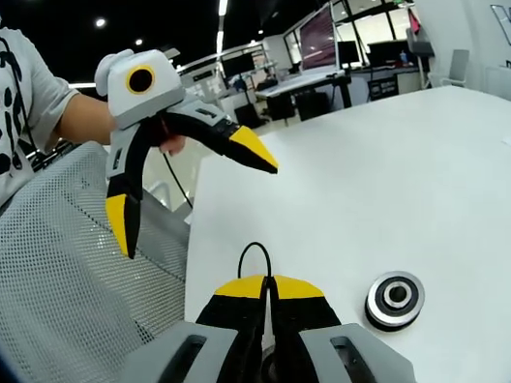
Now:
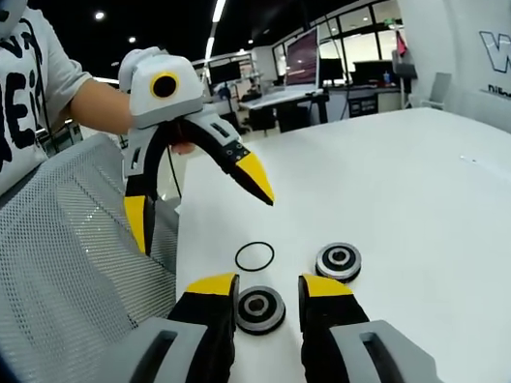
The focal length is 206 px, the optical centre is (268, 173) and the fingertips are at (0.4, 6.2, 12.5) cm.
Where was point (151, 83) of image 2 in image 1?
[127, 79]
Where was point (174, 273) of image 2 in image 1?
[184, 282]
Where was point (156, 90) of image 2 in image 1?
[132, 86]
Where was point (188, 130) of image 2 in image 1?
[173, 122]
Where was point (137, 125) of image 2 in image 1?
[119, 126]
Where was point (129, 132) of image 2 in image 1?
[111, 136]
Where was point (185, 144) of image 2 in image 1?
[173, 139]
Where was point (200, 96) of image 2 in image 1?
[179, 85]
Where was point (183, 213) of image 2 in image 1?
[194, 223]
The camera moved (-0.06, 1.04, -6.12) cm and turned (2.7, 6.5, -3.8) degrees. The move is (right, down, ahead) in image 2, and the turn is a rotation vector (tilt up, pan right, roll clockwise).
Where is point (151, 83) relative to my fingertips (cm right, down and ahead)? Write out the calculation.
Same point in image 1: (127, 79)
Lens distortion: too large to triangulate
Estimated depth ≈ 15.4 cm
Right of the camera ≈ -10.7 cm
Down from the camera ≈ -8.3 cm
Offset = (right, down, depth) − fingertips = (-10.7, -8.3, 15.4) − (0.4, 6.2, 12.5) = (-11.1, -14.5, 2.9) cm
Would closing now pinch that exact spot? no
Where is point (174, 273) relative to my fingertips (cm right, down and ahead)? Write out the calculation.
Same point in image 1: (184, 282)
Lens distortion: too large to triangulate
Estimated depth ≈ 21.2 cm
Right of the camera ≈ -11.5 cm
Down from the camera ≈ 12.2 cm
Offset = (right, down, depth) − fingertips = (-11.5, 12.2, 21.2) − (0.4, 6.2, 12.5) = (-11.9, 6.0, 8.7) cm
Would closing now pinch that exact spot? no
